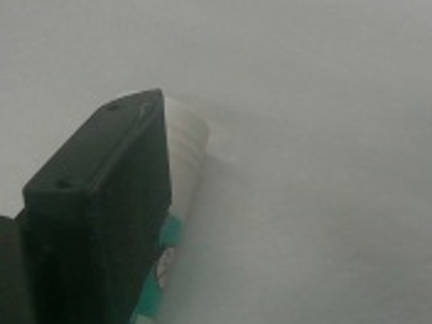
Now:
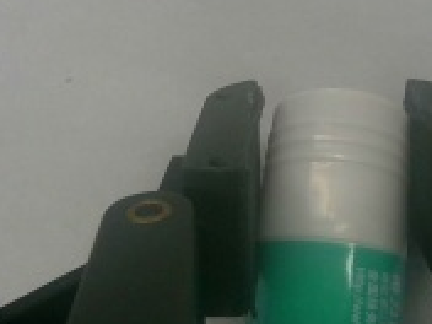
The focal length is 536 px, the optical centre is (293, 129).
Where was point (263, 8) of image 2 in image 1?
[126, 39]
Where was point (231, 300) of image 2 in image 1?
on the gripper
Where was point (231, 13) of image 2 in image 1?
[101, 42]
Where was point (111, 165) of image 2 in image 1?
out of view
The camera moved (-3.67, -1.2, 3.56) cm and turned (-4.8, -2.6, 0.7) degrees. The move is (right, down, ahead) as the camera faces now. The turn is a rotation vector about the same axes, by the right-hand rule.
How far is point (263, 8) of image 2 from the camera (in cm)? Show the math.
Match in image 1: (126, 39)
Lens distortion: small
Corrected for the turn = (126, 39) rotated by (4.8, 2.6, -0.7) degrees = (148, -5)
Parallax in x = 148 - 263 = -115 px
Pixels from centre = 148 - 293 = -145 px
Depth = (focal length · move right - pixels from centre · move ahead) / parallax = (536 · (-3.67) - (-145) · 3.56) / (-115) = (-1967.12 - (-516.2)) / (-115) = -1450.92 / (-115) = 12.6 cm
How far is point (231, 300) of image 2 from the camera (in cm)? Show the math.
Match in image 1: it moves with the camera, so can't triangulate
Depth by eye ≈ 7.7 cm
